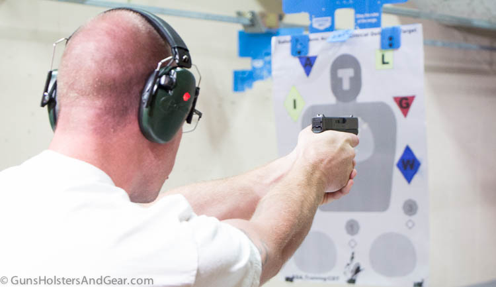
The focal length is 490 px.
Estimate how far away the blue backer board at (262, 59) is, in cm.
212.9
